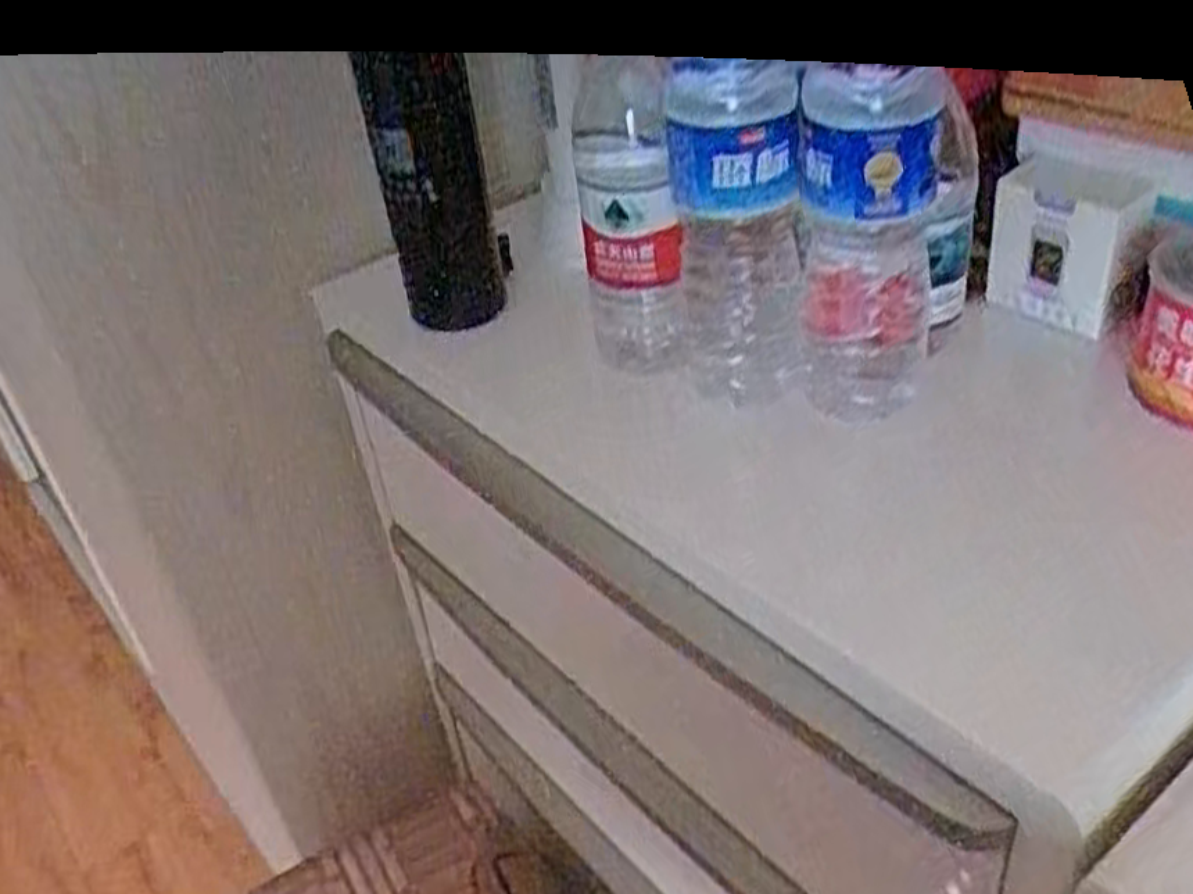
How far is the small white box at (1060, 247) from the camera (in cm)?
56.6
